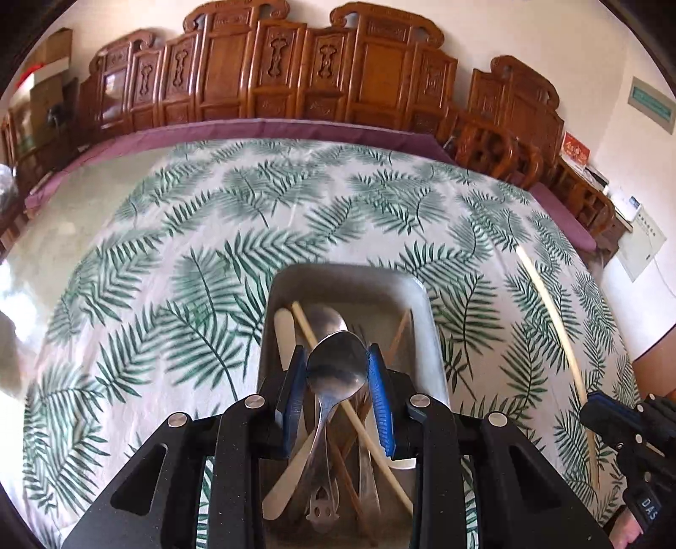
[request] I'd like the distance from the camera to the surface at <316, 149>. Answer in a sentence.
[reply] The estimated depth of the surface at <316, 149> from the camera is 476 millimeters.
[request] Estimate the distance that separates the surface at <273, 311> and the surface at <188, 233>. Answer in a sentence.
[reply] Measured in 3D, the distance from the surface at <273, 311> to the surface at <188, 233> is 194 millimeters.
[request] How far is the surface at <188, 233> from where the picture was taken? Answer in a sentence.
[reply] The surface at <188, 233> has a depth from the camera of 282 millimeters.
[request] What's the distance from my viewpoint to the surface at <354, 74>? Answer in a sentence.
[reply] From where the picture was taken, the surface at <354, 74> is about 844 millimeters away.
[request] distance from camera to the surface at <438, 185>? Answer in a sentence.
[reply] From where the picture was taken, the surface at <438, 185> is about 454 millimeters away.
[request] Next: the surface at <312, 134> or the surface at <258, 170>, which is closer to the camera? Answer in a sentence.
[reply] Measured from the camera, the closer of the surface at <312, 134> and the surface at <258, 170> is the surface at <258, 170>.
[request] Between the surface at <312, 134> and the surface at <354, 74>, what's the distance? Answer in a sentence.
[reply] The surface at <312, 134> and the surface at <354, 74> are 409 millimeters apart.
